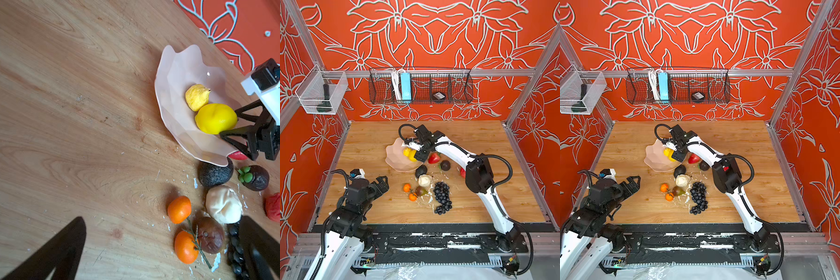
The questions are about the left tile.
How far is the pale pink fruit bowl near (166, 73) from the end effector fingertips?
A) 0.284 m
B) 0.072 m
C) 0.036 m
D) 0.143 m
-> A)
